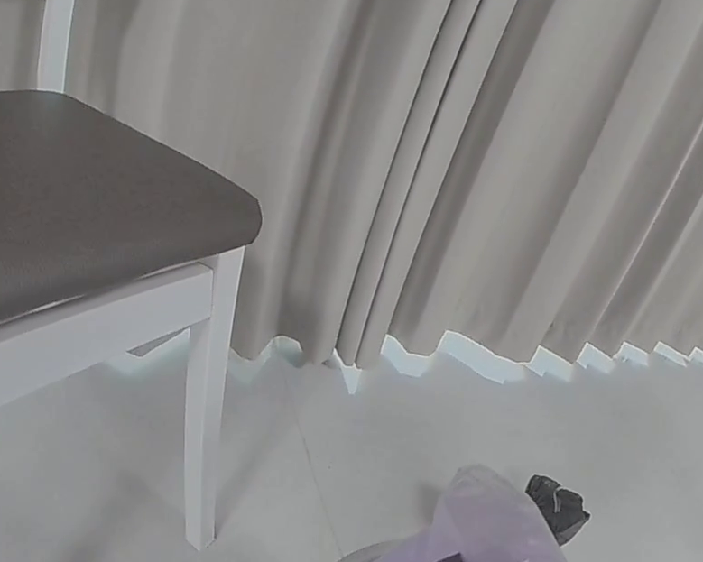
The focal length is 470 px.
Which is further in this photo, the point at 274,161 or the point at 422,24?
the point at 274,161

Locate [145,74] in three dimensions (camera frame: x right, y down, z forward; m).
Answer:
(-0.272, -0.264, 0.576)

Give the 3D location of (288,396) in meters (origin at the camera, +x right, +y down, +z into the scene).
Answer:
(-0.114, 0.200, 0.817)

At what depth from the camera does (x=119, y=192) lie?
29.1 cm

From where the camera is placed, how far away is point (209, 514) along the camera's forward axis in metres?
0.503

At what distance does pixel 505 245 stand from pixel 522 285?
0.106 meters

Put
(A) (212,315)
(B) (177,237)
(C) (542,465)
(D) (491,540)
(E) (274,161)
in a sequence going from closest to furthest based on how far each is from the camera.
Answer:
1. (D) (491,540)
2. (B) (177,237)
3. (A) (212,315)
4. (E) (274,161)
5. (C) (542,465)

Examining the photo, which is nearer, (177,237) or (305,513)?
(177,237)

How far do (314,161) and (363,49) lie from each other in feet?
0.622

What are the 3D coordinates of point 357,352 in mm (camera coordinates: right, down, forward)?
(10, 132, 872)

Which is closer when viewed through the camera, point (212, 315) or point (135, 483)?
point (212, 315)

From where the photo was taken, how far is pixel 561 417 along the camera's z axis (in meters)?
0.949

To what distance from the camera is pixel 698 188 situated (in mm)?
952

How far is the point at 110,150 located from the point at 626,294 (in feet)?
3.966

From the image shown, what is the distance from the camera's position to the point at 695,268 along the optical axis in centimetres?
115.6

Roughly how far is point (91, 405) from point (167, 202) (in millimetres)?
535

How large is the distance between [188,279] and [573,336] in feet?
3.317

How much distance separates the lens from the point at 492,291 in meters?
1.007

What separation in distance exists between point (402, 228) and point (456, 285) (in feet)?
0.705

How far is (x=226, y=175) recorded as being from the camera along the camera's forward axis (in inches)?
28.67

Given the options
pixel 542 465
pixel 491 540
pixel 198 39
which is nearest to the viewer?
pixel 491 540

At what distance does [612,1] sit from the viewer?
68.0cm

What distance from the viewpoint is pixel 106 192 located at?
11.29 inches
